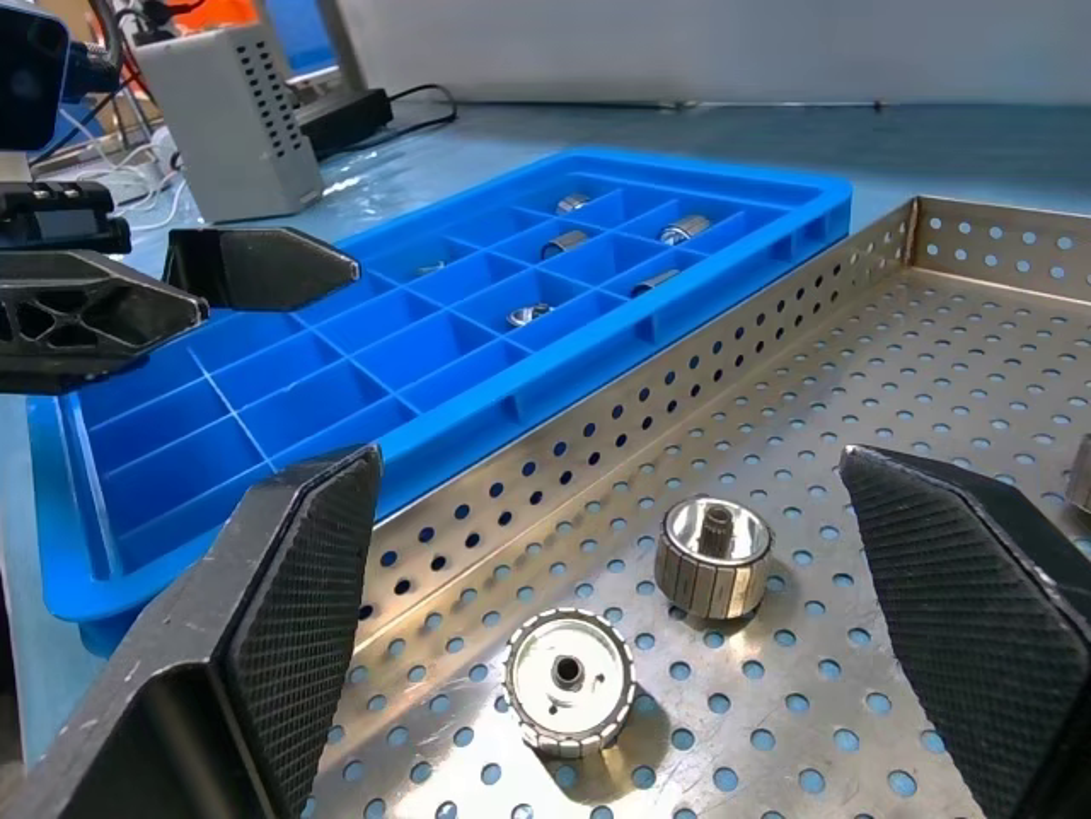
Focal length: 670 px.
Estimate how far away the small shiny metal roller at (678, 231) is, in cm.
37.7
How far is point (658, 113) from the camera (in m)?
0.730
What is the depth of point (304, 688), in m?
0.071
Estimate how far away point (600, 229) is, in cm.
39.7
